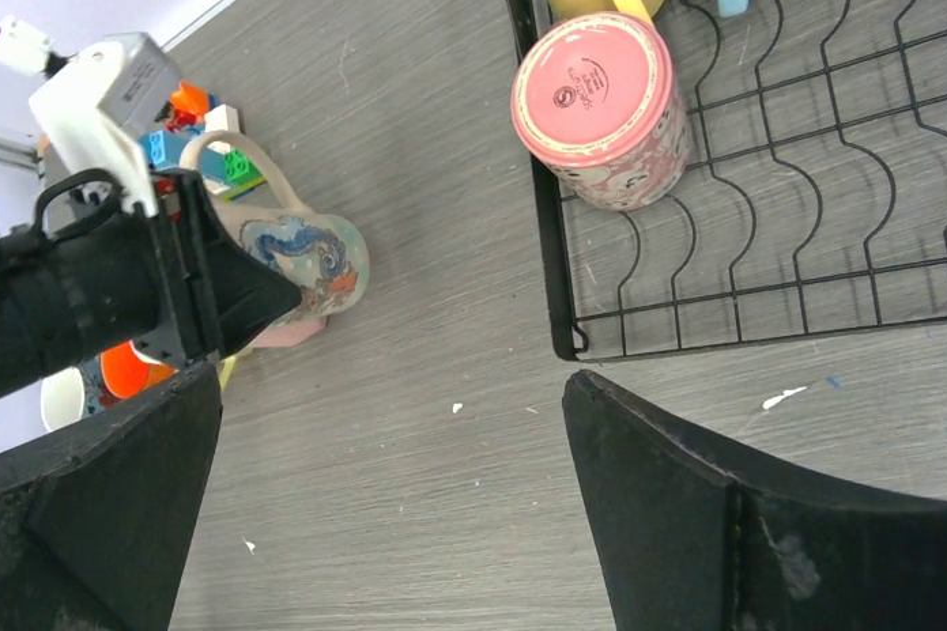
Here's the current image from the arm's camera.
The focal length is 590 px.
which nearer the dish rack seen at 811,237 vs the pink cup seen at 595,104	The pink cup
